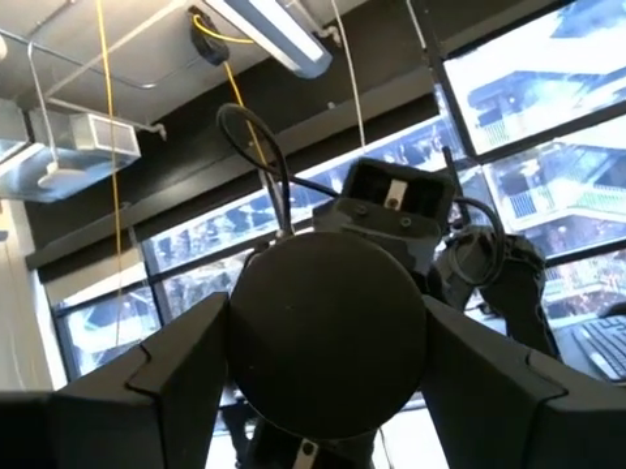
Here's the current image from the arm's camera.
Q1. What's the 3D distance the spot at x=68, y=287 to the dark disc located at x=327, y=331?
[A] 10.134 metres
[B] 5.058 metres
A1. B

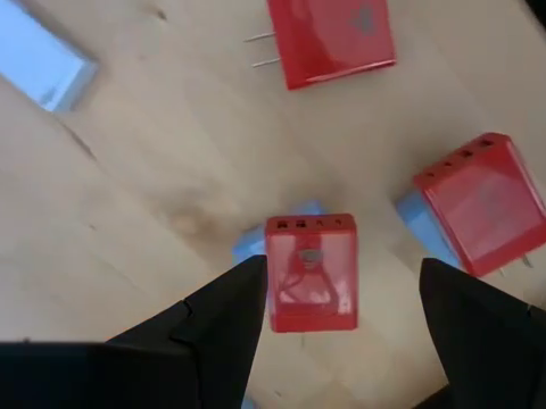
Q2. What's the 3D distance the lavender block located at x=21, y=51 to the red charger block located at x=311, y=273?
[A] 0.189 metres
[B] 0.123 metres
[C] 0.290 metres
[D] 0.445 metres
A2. A

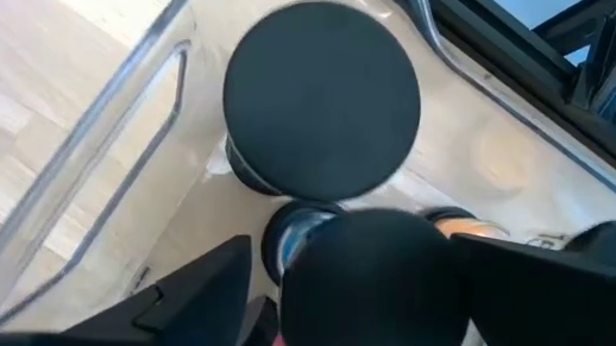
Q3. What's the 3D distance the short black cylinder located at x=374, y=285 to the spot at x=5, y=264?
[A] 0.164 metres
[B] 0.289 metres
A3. A

